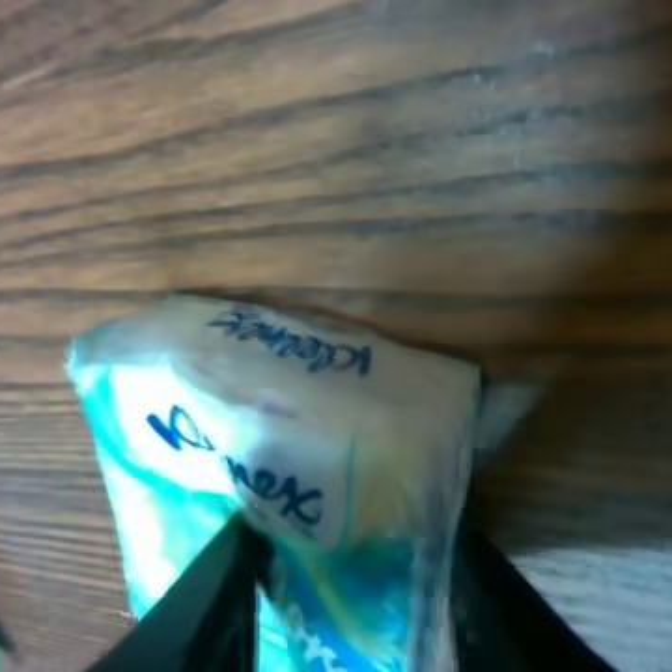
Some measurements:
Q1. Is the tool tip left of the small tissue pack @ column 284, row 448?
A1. No

